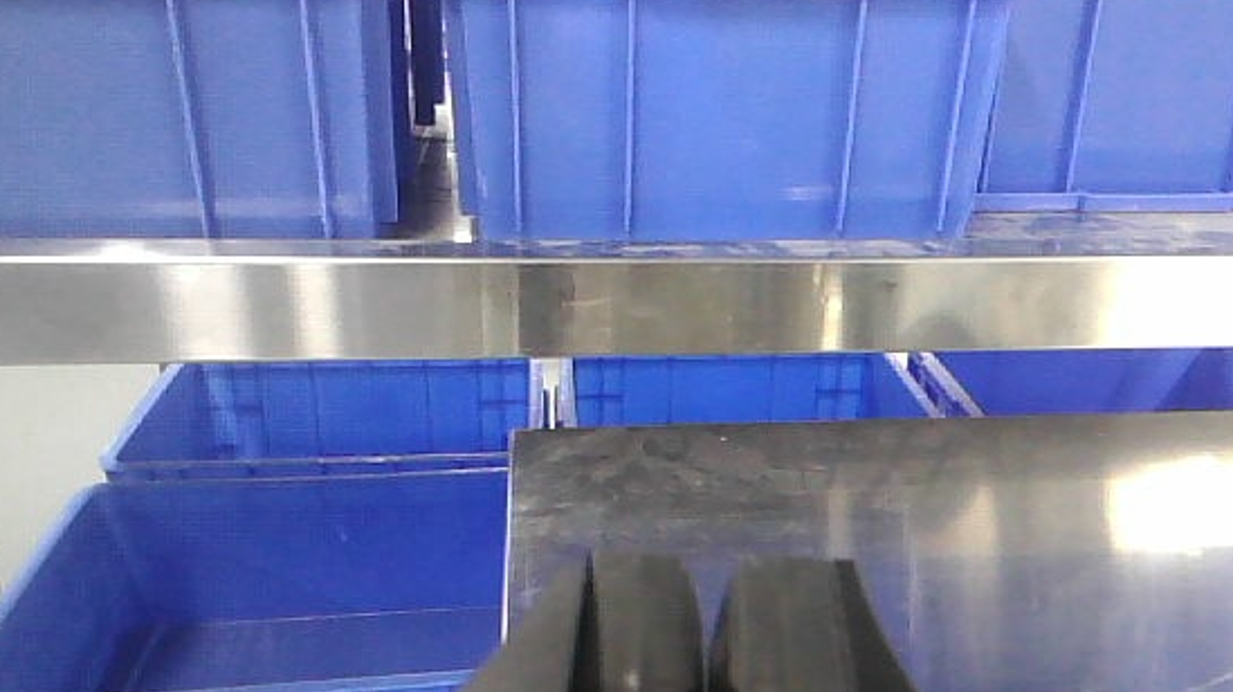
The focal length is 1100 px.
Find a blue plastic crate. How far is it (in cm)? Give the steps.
Location: (650, 93)
Opposite edges: (452, 78), (993, 90)
Size in the image = sqrt((993 - 452)^2 + (90 - 78)^2) = 541 px
True size ≈ 32.1 cm
Depth = focal length * true size / size in the image = 1100 * 32.1 / 541 = 65.3 cm
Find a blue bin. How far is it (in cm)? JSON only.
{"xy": [1164, 88], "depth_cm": 78.6}
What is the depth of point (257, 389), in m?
1.370
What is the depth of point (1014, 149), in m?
0.787
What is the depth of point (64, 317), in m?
0.584
